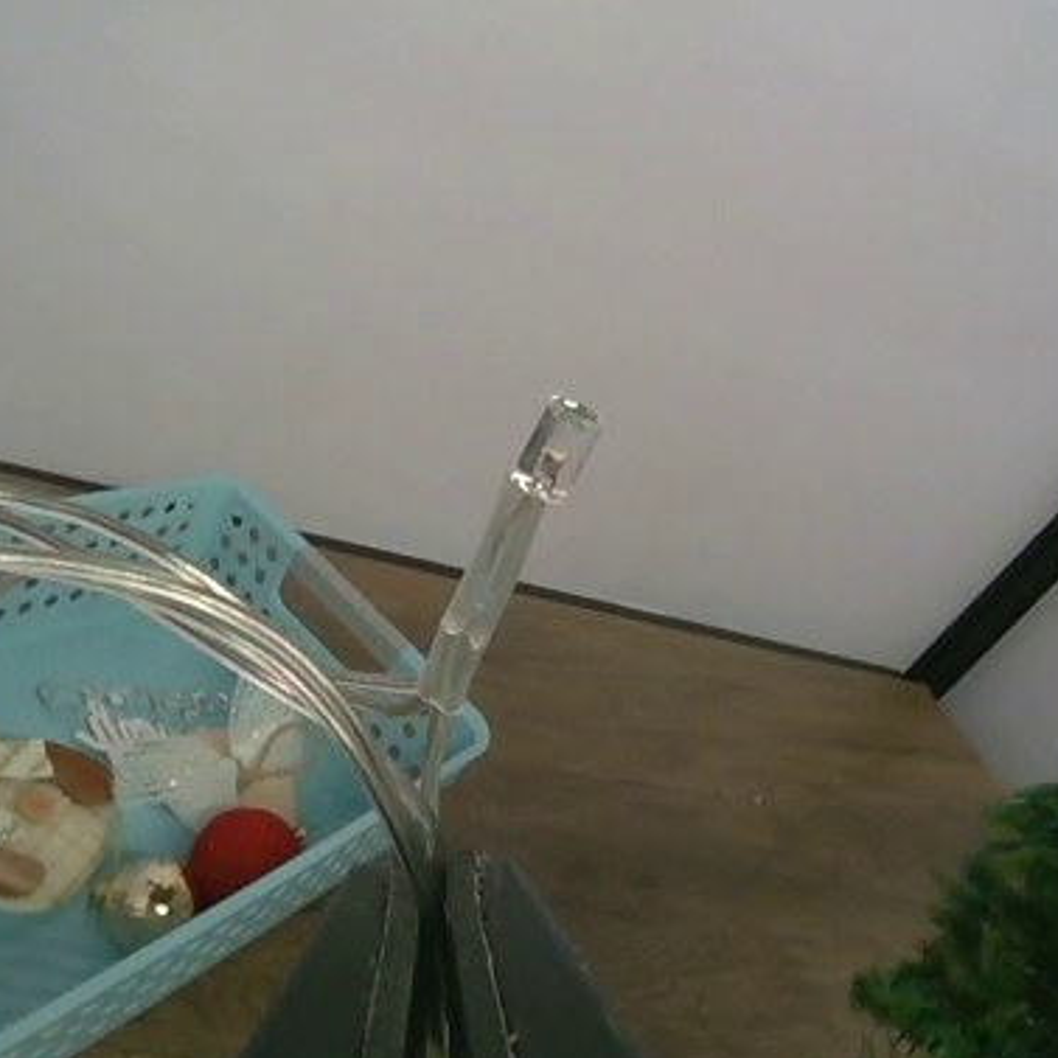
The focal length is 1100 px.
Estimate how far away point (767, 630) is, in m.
0.960
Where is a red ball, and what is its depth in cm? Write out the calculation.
Pixel: (245, 843)
Edges: (185, 878), (284, 819)
Size in the image = √((284 - 185)² + (878 - 819)²) = 115 px
Real size ≈ 4.7 cm
Depth = focal length · real size / size in the image = 1100 · 4.7 / 115 = 45.0 cm
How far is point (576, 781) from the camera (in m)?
0.663
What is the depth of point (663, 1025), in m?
0.545
